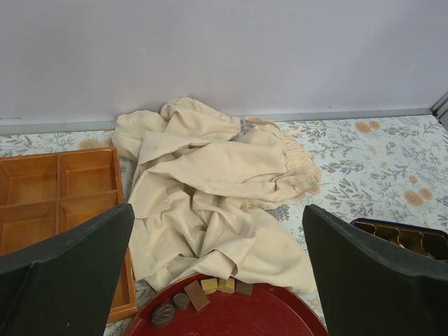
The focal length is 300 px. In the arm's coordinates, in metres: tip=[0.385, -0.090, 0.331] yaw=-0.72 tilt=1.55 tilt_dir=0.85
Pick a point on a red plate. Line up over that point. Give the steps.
Red plate: at (269, 313)
Where the gripper would land: (178, 334)
Offset right in the image ≈ 0.126 m
Offset up in the image ≈ 0.031 m
Image right, in the arm's axes = (cos(yaw), sin(yaw)) = (cos(-0.72), sin(-0.72)) = (0.752, -0.659)
Image up, in the arm's axes = (-sin(yaw), cos(yaw)) = (0.659, 0.752)
Move = offset right × image right + offset up × image up = 0.126 × (0.752, -0.659) + 0.031 × (0.659, 0.752) = (0.115, -0.060) m
New position = tip + move = (0.385, -0.090) + (0.115, -0.060) = (0.500, -0.150) m
Distance to move = √(0.115² + (-0.060)²) = 0.130 m
Already lined up (within 0.02 m)? 0.130 ≥ 0.02, so no
